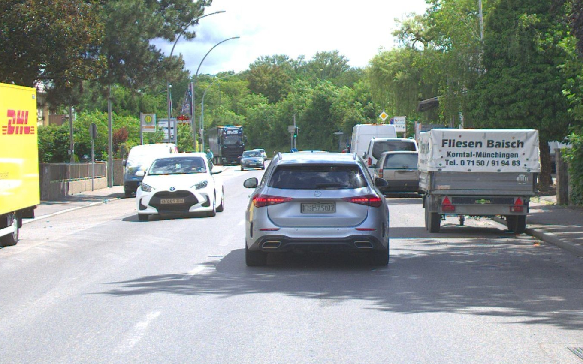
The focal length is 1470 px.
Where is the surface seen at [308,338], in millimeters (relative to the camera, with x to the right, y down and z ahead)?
(136, 1240, 11700)

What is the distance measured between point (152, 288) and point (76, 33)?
26.5m

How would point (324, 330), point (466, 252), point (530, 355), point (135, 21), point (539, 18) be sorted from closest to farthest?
point (530, 355), point (324, 330), point (466, 252), point (539, 18), point (135, 21)

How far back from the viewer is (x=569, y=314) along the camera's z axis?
1360cm

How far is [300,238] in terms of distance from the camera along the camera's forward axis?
17.2m

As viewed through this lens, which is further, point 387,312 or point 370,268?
point 370,268

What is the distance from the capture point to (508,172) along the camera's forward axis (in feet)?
80.9

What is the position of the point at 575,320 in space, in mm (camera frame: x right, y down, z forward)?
(2533, 1225, 13071)

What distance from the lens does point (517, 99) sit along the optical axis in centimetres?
4216

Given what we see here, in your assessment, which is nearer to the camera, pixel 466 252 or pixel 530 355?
pixel 530 355

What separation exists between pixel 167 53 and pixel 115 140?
26379 millimetres

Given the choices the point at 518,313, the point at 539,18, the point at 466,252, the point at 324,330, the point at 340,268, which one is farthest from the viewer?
the point at 539,18

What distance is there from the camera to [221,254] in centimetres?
2076

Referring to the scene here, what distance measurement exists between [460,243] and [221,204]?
11033 mm

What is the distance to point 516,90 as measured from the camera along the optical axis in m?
42.1

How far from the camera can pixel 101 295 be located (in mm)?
15488

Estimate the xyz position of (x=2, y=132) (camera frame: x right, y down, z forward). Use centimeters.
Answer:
(-457, -78, 2339)

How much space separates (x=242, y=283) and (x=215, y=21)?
34118 mm

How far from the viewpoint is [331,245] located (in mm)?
17254

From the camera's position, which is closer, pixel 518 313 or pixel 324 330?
pixel 324 330

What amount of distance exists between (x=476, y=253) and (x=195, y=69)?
106ft

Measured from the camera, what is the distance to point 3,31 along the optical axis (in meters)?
40.5

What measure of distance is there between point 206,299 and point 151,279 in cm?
236
